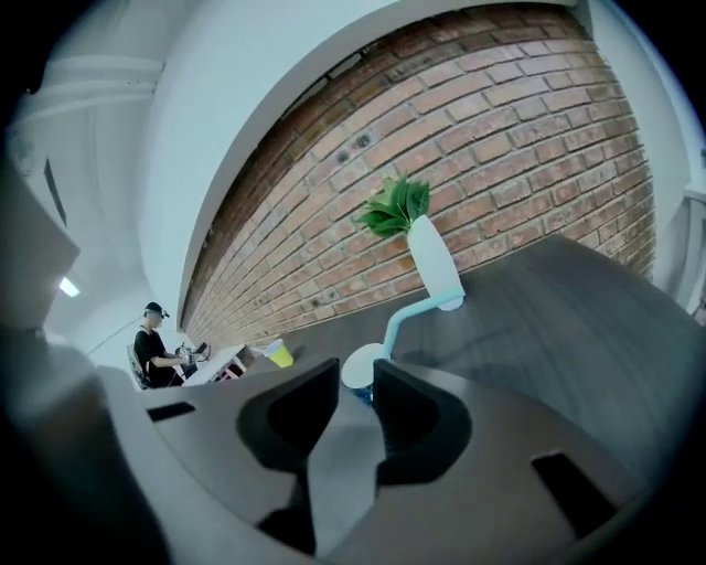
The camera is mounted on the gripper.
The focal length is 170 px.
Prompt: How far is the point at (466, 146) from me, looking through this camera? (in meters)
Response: That's 0.296 m.

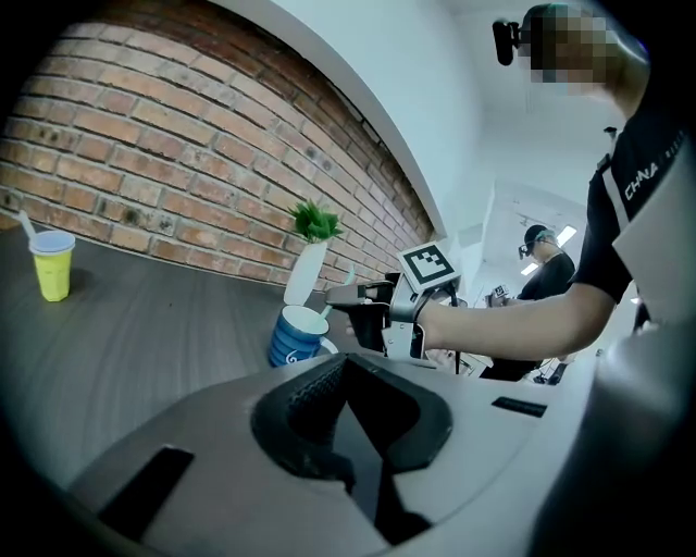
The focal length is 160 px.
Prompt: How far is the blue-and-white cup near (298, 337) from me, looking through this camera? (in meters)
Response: That's 0.202 m.

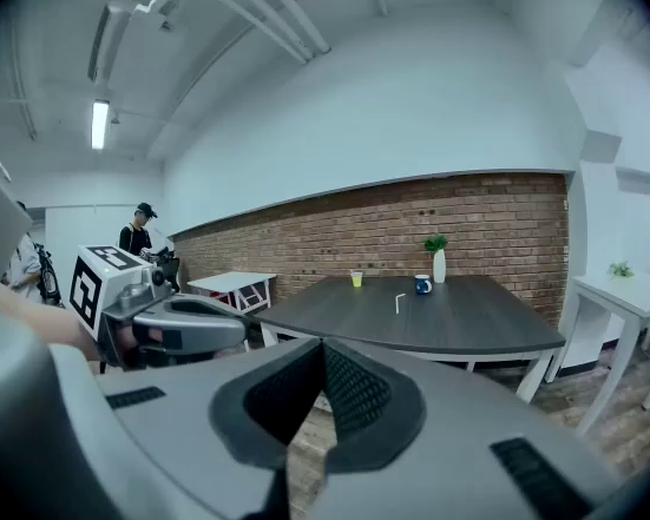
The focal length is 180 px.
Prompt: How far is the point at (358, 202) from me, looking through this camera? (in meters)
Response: That's 1.305 m.

